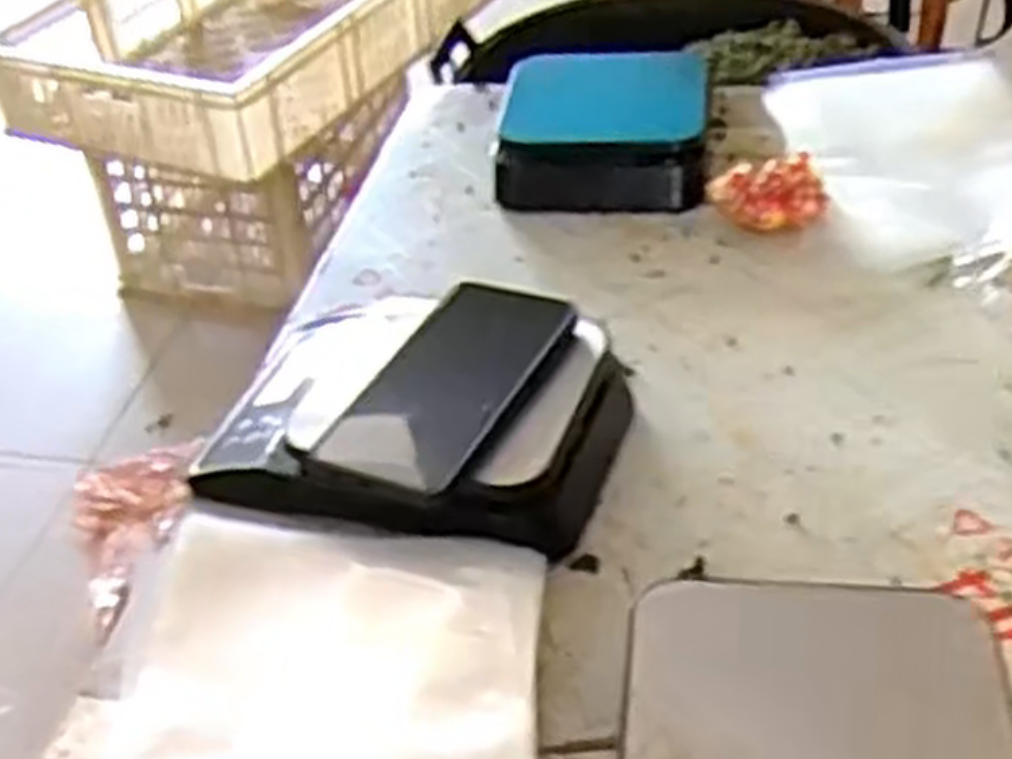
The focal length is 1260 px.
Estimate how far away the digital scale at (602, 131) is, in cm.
93.9
